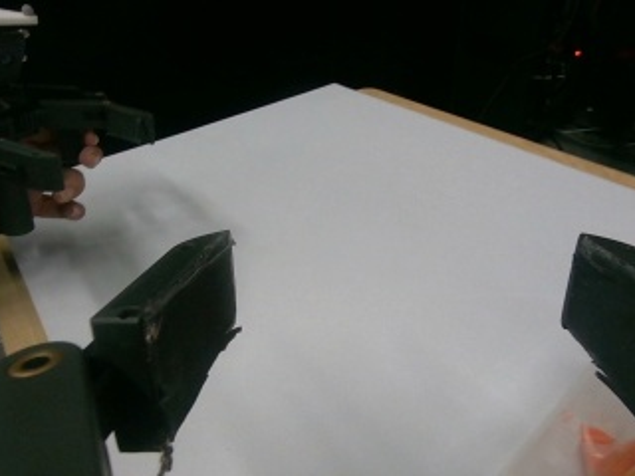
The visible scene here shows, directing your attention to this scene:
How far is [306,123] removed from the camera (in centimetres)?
61.6

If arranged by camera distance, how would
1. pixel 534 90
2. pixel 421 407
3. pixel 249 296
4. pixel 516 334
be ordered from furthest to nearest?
1. pixel 534 90
2. pixel 249 296
3. pixel 516 334
4. pixel 421 407

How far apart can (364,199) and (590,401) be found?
28.6 centimetres

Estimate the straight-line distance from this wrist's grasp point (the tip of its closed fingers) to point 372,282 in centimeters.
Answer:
24.1

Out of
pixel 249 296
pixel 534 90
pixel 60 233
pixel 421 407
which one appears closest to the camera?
pixel 421 407

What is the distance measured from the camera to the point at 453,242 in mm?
378

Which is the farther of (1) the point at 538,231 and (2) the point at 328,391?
(1) the point at 538,231

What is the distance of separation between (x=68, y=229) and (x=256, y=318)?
0.806ft

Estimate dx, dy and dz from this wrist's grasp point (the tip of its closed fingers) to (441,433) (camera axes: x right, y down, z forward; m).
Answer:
(0.053, 0.107, 0.132)

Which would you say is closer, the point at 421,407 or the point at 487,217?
the point at 421,407

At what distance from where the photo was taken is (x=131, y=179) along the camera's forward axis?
525mm

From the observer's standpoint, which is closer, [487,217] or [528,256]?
[528,256]

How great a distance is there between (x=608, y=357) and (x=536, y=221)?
1.154ft

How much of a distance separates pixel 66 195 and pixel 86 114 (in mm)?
71

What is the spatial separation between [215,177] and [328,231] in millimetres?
175

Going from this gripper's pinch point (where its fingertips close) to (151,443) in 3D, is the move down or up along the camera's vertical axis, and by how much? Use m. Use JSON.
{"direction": "down", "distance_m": 0.027}

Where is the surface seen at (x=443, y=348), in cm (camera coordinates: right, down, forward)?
(8.7, 7.6, 29.0)

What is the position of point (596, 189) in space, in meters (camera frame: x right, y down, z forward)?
(0.290, -0.051, 0.423)

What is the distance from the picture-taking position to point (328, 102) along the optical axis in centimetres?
67.5

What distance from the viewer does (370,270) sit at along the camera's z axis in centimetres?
36.1

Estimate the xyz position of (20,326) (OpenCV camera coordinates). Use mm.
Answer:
(-228, 68, 354)

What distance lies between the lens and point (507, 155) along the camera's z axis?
1.623 feet

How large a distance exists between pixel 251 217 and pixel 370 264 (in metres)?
0.140

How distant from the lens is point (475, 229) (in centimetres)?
39.0

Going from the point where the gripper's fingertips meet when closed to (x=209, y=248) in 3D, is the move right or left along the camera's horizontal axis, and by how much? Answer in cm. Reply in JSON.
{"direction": "left", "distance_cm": 3.9}

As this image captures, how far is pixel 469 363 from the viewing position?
10.94 inches

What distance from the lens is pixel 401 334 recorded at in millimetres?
303
